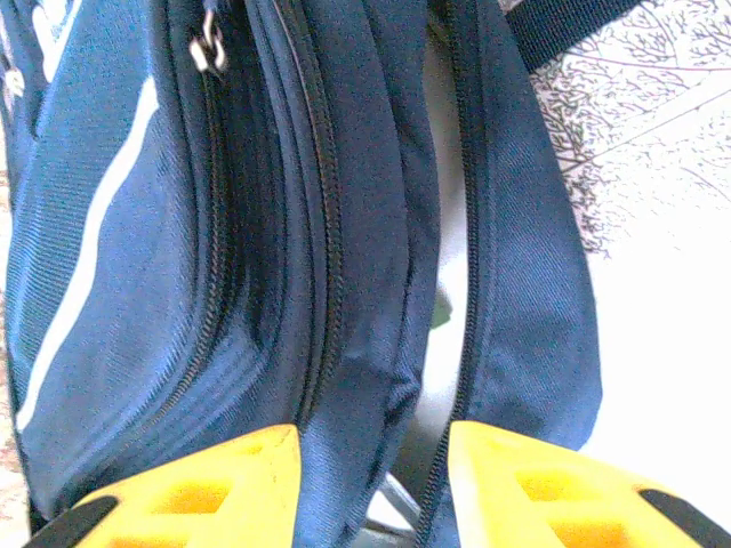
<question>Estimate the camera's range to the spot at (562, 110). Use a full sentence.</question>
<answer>Measured from the camera, the spot at (562, 110) is 15.5 centimetres away.</answer>
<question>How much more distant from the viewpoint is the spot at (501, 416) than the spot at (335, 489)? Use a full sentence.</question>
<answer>How much farther the spot at (501, 416) is than the spot at (335, 489) from the camera: 3.1 centimetres.</answer>
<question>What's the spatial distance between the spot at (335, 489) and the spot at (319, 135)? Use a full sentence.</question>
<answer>The real-world distance between the spot at (335, 489) and the spot at (319, 135) is approximately 9.6 centimetres.</answer>
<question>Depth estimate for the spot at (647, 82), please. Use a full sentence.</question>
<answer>The spot at (647, 82) has a depth from the camera of 13.9 centimetres.</answer>
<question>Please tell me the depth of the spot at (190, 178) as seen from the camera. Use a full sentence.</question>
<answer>The camera is separated from the spot at (190, 178) by 9.4 centimetres.</answer>
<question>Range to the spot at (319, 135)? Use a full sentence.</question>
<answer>The depth of the spot at (319, 135) is 10.4 centimetres.</answer>
